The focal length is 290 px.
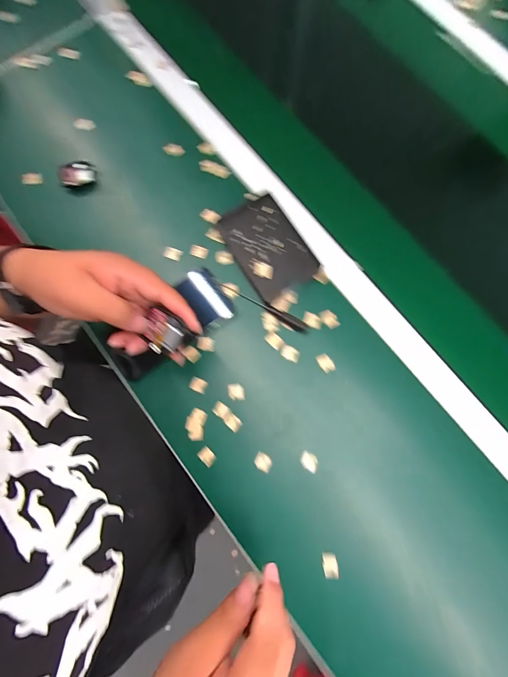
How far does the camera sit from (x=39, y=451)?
0.226m

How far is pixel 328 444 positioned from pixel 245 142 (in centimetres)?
45.9

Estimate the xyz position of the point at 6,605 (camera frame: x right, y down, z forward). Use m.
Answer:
(-0.138, 0.149, 0.163)

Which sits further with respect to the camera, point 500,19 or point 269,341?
point 500,19

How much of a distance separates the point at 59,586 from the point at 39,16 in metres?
0.815

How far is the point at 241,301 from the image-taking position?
0.394 m

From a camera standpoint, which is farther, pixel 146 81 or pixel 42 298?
pixel 146 81

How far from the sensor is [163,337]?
0.273 m

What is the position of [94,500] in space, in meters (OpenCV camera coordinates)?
(-0.134, 0.136, 0.244)

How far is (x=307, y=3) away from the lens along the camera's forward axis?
68.2 centimetres

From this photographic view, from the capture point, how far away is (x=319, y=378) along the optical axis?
40.2 centimetres

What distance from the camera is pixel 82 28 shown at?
468mm

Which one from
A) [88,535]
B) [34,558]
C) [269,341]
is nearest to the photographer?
[34,558]

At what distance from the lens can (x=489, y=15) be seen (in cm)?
50.1

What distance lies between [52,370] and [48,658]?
7.95 inches

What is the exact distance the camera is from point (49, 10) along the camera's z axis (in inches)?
19.68

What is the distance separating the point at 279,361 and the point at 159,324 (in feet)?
0.600

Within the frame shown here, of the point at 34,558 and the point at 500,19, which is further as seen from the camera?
the point at 500,19

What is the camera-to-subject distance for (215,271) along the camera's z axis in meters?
0.400

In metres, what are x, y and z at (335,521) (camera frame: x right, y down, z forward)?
(0.113, 0.254, 0.404)

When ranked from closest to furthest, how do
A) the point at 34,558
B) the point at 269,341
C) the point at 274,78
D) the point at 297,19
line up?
the point at 34,558
the point at 269,341
the point at 297,19
the point at 274,78

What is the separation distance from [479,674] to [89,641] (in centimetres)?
42.4

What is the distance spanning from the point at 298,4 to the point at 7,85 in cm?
68.2
